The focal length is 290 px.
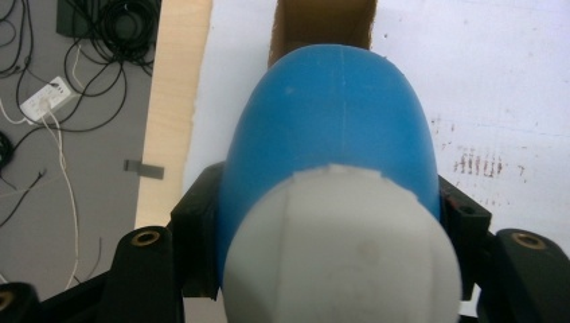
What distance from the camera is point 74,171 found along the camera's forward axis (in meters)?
1.180

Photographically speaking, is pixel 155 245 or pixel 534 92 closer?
pixel 155 245

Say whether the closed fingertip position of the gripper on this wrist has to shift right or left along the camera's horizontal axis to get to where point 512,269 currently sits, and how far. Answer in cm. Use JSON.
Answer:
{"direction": "right", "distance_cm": 3.7}

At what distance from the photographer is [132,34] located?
1110 millimetres

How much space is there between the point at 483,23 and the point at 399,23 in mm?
124

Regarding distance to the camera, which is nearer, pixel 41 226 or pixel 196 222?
pixel 196 222

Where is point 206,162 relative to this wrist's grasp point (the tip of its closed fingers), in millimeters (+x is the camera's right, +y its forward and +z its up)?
(-137, 357, 7)

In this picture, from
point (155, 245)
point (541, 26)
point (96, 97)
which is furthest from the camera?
point (96, 97)

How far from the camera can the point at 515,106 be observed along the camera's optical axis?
0.439m

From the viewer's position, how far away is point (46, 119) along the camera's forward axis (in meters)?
1.172

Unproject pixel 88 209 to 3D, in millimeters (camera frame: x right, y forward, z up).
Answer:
(-807, 1185, -194)

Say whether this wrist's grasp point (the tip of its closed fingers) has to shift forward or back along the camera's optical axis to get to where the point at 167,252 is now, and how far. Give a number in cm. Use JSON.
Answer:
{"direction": "back", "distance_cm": 4.9}

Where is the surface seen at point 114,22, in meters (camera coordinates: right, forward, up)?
(-0.654, 1.110, 0.535)

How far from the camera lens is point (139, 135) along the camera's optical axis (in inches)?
45.66

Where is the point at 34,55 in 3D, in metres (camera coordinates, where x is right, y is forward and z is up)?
(-1.005, 1.160, 0.424)

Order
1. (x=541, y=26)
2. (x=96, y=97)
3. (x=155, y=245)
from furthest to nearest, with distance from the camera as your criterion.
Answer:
(x=96, y=97) → (x=541, y=26) → (x=155, y=245)

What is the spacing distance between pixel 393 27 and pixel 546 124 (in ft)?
0.901

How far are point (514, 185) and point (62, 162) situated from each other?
1.459 metres

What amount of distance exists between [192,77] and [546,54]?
544mm

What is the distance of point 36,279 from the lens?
1204 mm

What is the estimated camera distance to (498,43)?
0.436m

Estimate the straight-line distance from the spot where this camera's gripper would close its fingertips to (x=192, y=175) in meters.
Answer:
0.394

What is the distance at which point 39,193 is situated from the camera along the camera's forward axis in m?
1.190

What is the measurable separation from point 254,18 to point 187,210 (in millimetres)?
449

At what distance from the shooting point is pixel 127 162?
20.42 inches

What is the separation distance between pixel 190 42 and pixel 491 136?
0.497m

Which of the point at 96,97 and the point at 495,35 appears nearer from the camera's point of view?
the point at 495,35
